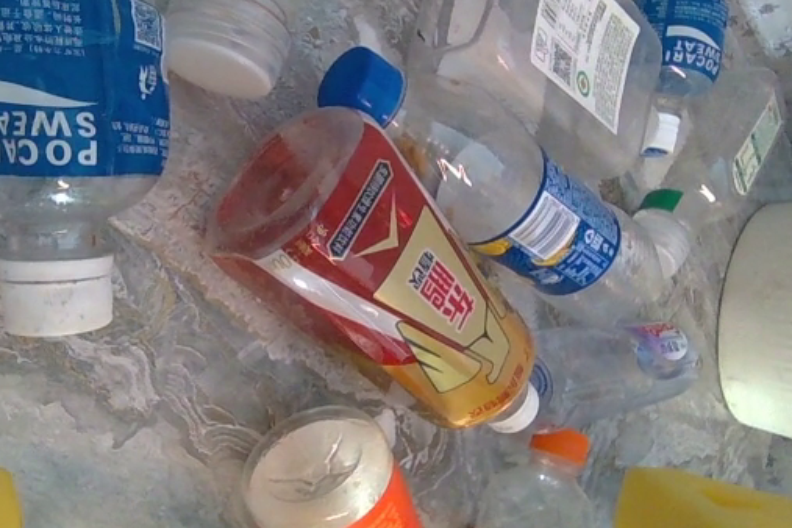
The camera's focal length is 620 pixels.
With respect to the Pocari Sweat bottle seen at (35,67), does a rightward slide of the gripper in the camera image move it away from it or toward it? Answer: Away from it
A crop window starts centred on the image; to move it farther from the Pocari Sweat bottle seen at (35,67), should it slide right or left? Answer: Right
